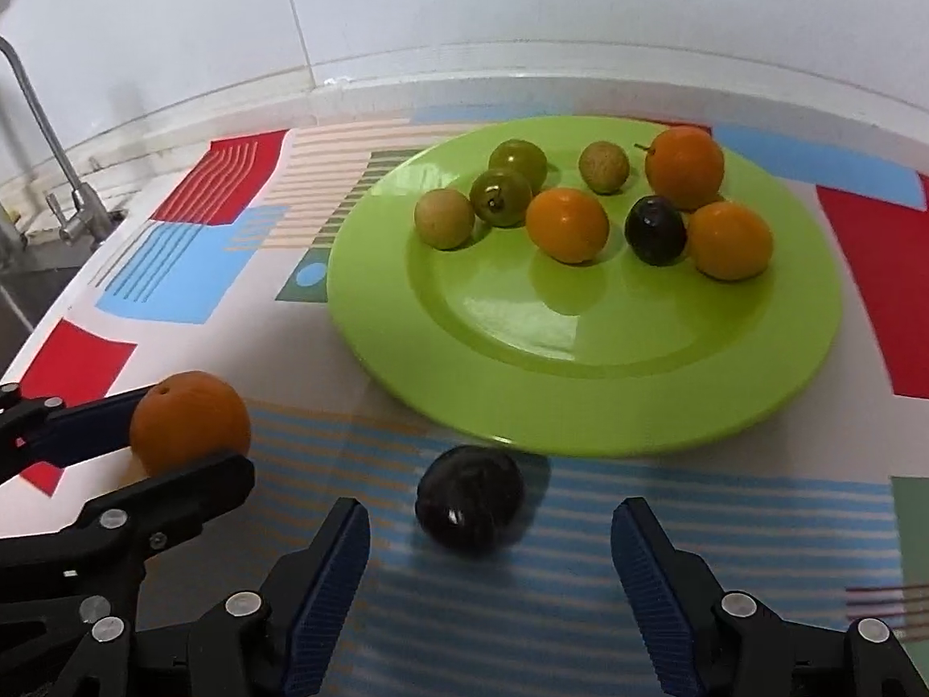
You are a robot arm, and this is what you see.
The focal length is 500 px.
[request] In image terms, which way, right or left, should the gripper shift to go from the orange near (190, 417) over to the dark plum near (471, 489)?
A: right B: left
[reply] A
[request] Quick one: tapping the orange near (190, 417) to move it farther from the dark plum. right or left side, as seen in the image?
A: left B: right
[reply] B
